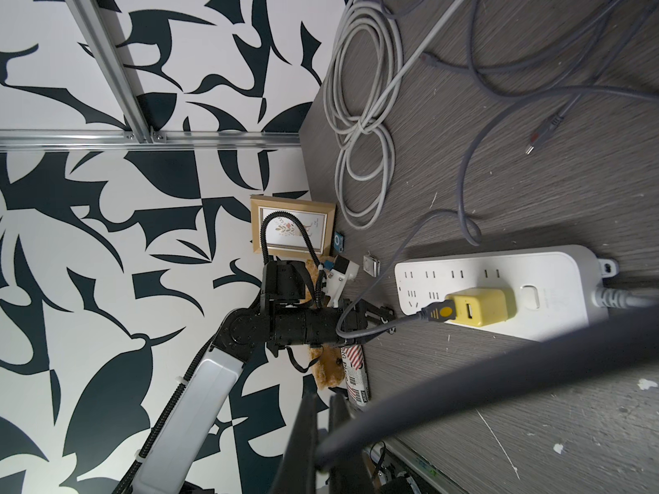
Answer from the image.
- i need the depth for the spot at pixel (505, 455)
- 32.0 centimeters
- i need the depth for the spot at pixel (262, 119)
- 74.1 centimeters
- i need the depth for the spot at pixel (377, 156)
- 46.4 centimeters
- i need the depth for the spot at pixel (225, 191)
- 76.0 centimeters
